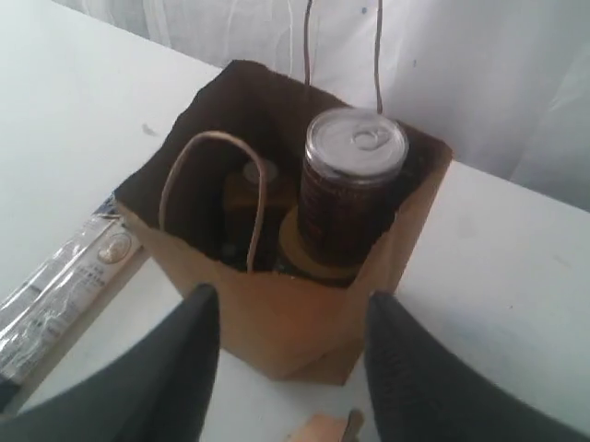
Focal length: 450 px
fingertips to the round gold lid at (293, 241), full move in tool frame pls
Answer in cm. Right by 0.1 centimeters; down by 10.1 centimeters; forward by 26.6 centimeters
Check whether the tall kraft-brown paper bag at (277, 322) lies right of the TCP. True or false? False
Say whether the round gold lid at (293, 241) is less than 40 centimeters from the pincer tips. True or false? True
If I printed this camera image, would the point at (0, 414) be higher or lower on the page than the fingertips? Lower
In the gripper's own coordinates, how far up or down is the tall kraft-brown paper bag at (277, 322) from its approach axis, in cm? Down by 12.1 centimeters
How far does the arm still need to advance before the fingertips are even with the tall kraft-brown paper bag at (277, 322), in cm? Roughly 17.4 centimeters
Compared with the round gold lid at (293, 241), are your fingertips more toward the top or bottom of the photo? Bottom
